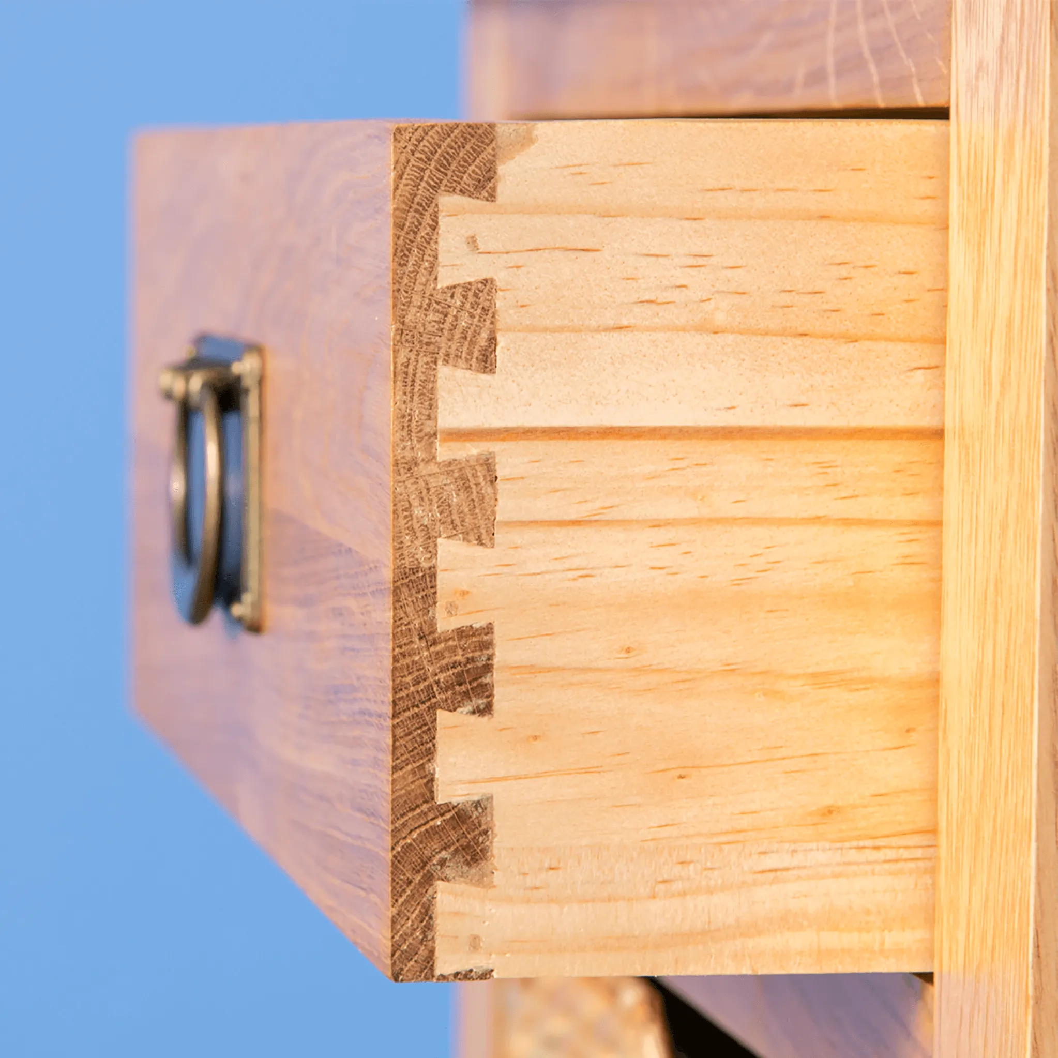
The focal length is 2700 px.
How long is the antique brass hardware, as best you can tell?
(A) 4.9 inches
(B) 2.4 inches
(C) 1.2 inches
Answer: B
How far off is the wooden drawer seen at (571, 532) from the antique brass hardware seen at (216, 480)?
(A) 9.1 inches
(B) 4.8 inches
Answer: B
